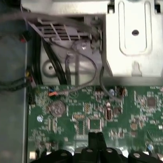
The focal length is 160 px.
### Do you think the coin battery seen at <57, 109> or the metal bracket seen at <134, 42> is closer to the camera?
metal bracket

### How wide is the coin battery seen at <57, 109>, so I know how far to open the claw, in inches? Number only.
0.8

